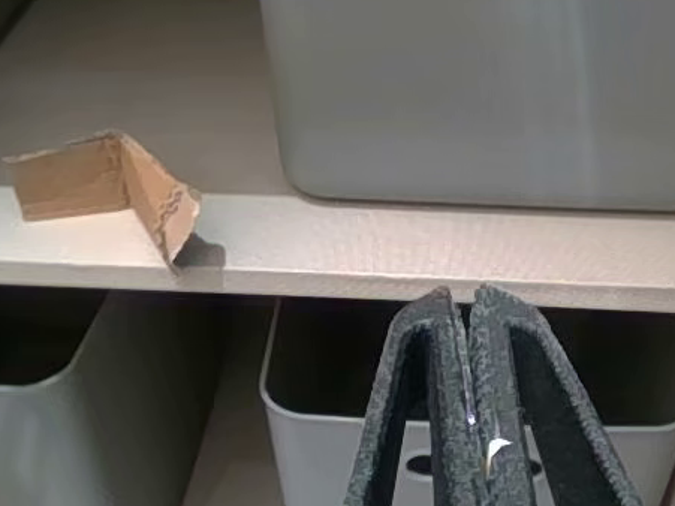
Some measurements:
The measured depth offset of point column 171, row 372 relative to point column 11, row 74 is 12.9 centimeters.
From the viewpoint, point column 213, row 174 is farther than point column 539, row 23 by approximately 11.1 centimeters.
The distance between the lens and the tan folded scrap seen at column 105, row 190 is 53.6 centimeters.
